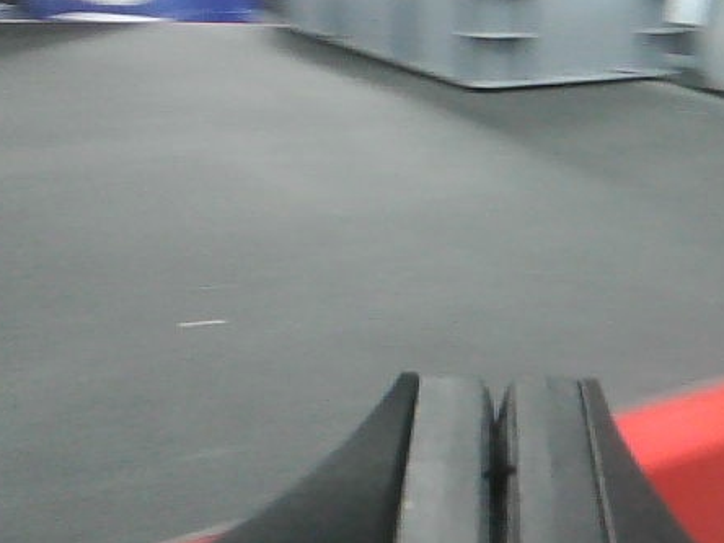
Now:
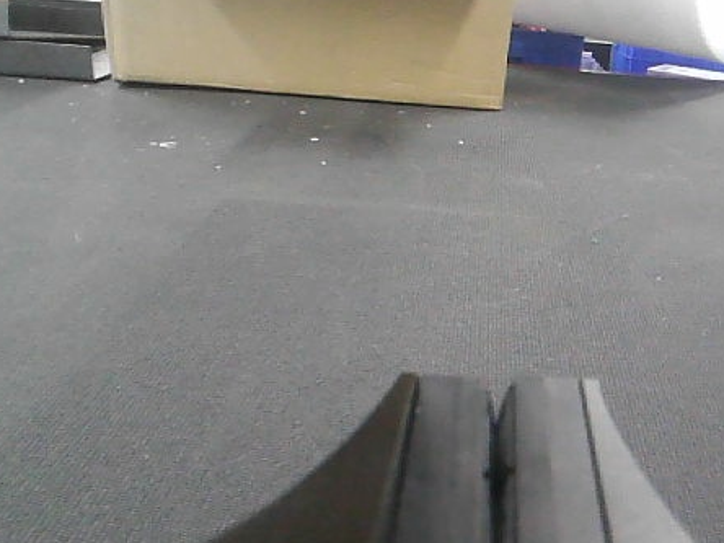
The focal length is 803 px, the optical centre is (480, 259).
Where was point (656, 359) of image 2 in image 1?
[661, 313]
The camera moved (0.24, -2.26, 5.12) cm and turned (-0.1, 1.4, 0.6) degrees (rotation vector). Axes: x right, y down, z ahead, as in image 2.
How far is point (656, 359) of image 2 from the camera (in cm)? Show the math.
Same point in image 1: (661, 313)
Lens distortion: small
With the camera's turn undone = (661, 313) rotated by (0.1, -1.4, -0.6) degrees = (641, 310)
Disparity in y = 310 - 359 = -49 px
Pixels from centre = 310 - 259 = 51 px
Depth = (focal length * move down - pixels from centre * move ahead) / disparity = (803 * (-2.26) - 51 * 5.12) / (-49) = (-1814.78 - 261.12) / (-49) = -2075.9 / (-49) = 42.4 cm
